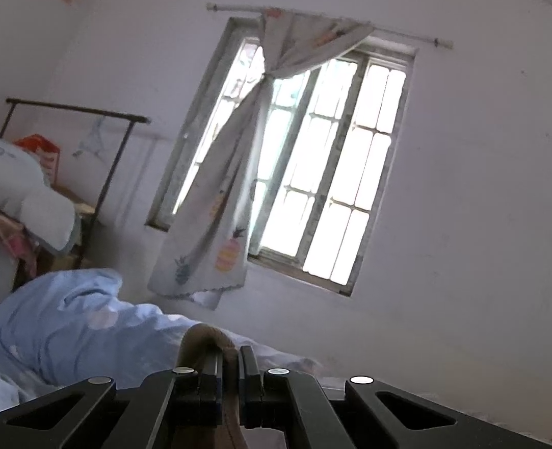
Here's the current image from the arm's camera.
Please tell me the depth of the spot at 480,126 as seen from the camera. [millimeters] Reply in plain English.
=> The spot at 480,126 lies at roughly 1398 millimeters from the camera.
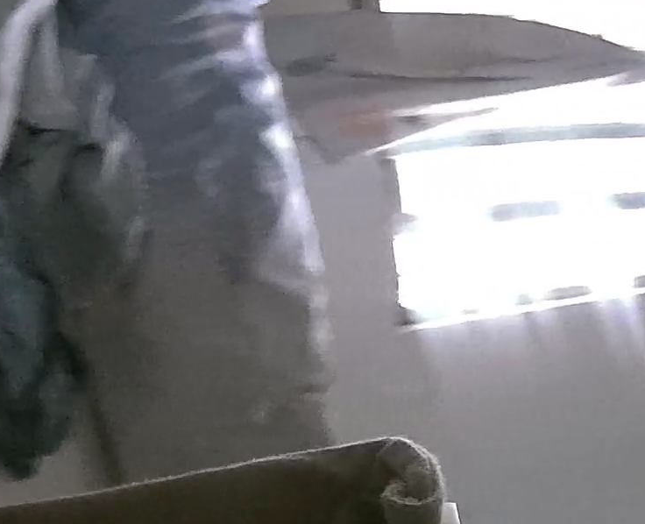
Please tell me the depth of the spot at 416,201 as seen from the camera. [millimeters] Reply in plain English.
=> The spot at 416,201 lies at roughly 1570 millimeters from the camera.
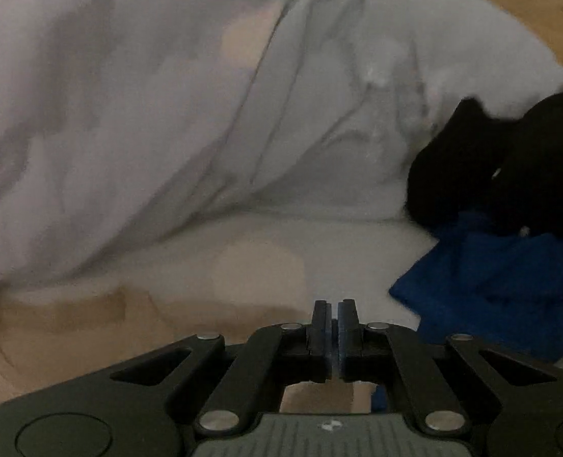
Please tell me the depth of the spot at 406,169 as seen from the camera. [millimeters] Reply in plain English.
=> The spot at 406,169 lies at roughly 487 millimeters from the camera.
